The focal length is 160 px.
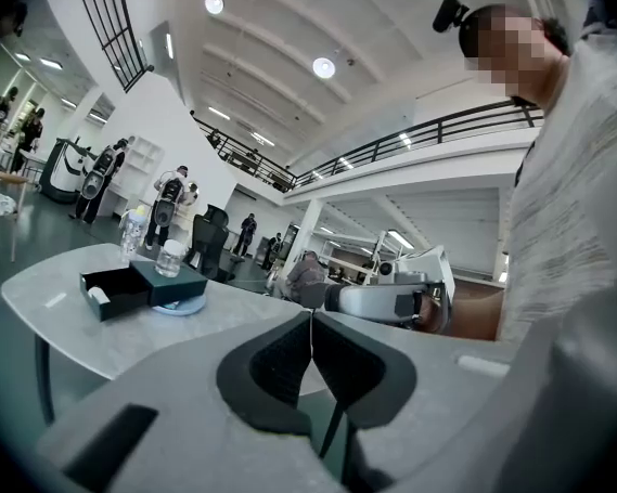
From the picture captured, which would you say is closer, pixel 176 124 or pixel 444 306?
pixel 444 306

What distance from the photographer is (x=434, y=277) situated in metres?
0.158

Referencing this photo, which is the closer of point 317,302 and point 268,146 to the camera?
point 317,302

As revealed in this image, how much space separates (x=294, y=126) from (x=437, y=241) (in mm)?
6209

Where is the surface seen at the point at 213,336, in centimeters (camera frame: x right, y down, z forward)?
(-4.7, 4.5, 7.0)

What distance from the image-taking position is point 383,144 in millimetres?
2693

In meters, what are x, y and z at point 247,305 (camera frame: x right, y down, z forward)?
(-0.292, 0.285, 0.748)

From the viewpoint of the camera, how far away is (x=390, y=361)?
0.175 feet

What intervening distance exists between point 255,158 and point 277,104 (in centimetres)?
215.9

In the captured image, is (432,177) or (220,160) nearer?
(432,177)

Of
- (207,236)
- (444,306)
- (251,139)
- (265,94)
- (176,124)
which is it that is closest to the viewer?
(444,306)

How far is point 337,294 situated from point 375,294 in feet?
0.102

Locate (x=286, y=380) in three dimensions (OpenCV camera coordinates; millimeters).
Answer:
(-12, 76, 79)

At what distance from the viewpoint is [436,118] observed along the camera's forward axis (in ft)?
5.707

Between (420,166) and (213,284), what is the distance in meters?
2.468

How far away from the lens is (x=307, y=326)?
0.101 meters

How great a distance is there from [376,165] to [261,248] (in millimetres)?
4465

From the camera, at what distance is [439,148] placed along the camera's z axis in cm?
142.5

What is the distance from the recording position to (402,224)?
331.3 cm

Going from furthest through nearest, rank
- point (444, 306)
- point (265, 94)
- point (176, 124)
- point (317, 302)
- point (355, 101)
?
point (265, 94) → point (355, 101) → point (176, 124) → point (317, 302) → point (444, 306)

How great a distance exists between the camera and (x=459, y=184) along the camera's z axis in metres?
1.360

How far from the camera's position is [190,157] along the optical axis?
298.4cm

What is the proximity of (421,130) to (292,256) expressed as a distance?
3.579m
